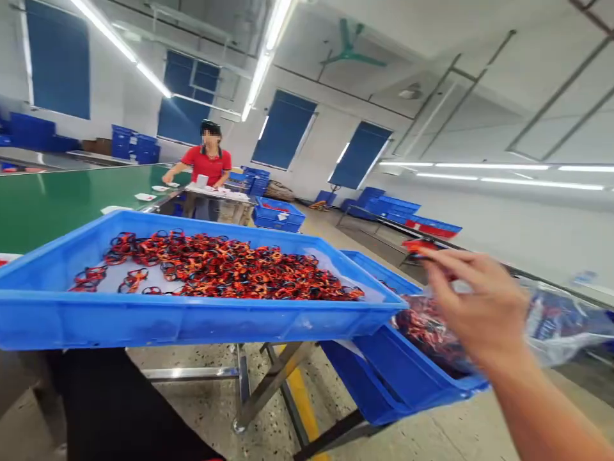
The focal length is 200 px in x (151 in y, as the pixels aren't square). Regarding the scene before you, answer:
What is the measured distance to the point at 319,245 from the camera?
0.725 meters

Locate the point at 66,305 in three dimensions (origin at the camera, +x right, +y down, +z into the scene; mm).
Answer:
(-309, 130, 195)

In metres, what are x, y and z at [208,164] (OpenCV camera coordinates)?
(-0.868, -0.780, 1.638)

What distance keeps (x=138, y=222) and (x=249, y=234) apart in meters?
0.332

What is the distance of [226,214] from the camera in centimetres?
315.5

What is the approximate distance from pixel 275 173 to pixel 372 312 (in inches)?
287.79

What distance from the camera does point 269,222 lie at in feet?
5.566

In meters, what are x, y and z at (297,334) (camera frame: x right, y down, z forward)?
(-0.022, 0.278, 0.408)

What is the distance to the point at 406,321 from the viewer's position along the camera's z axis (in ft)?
1.893

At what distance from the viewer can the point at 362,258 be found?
3.670 feet

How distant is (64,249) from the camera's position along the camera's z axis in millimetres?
262

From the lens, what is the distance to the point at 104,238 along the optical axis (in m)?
0.397

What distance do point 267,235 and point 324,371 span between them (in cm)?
102.3

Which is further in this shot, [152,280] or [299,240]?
[299,240]

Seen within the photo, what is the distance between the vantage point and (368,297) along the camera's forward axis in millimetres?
514

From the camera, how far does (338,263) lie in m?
0.621

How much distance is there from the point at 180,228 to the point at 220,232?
0.119m

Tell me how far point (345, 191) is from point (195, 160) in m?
7.239

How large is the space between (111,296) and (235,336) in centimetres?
22.5
